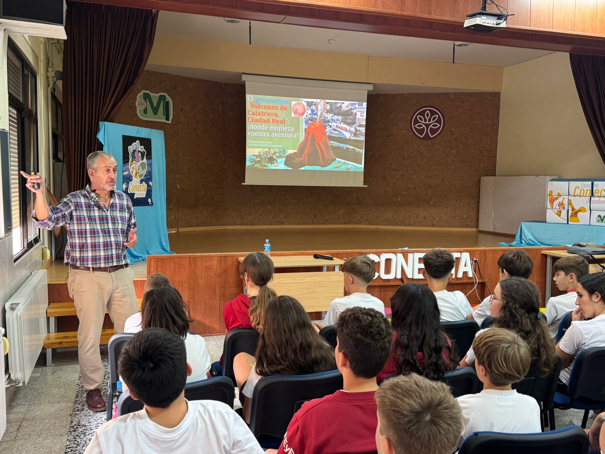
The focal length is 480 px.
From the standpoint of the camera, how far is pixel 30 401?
3.05m

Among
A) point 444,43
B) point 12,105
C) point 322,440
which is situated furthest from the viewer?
point 444,43

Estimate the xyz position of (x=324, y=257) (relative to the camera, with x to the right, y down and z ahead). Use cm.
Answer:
(22, 31, 487)

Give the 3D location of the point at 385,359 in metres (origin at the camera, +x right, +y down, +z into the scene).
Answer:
(0.25, 0.40, 1.46)

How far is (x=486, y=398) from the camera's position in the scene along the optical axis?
1.52 meters

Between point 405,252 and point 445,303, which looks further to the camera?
point 405,252

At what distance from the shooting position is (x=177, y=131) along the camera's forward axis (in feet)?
29.9

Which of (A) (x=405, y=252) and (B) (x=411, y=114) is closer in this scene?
(A) (x=405, y=252)

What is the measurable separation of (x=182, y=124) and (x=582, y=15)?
6777 mm

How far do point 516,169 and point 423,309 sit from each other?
894 centimetres

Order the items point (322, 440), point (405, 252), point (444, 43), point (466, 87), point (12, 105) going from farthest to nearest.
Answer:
point (466, 87), point (444, 43), point (405, 252), point (12, 105), point (322, 440)

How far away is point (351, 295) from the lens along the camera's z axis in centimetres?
277

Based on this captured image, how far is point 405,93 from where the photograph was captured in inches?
415

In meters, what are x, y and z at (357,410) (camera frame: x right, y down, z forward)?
(0.15, 0.51, 1.34)

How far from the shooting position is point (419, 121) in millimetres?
10641

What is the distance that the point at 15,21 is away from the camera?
2.75 meters

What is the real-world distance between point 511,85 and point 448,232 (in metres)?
3.30

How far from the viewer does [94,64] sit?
189 inches

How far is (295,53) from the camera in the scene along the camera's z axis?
875cm

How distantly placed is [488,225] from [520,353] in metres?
9.34

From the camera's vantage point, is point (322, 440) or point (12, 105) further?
point (12, 105)

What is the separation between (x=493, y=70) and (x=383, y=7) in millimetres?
7091

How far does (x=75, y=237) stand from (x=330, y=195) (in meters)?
8.24
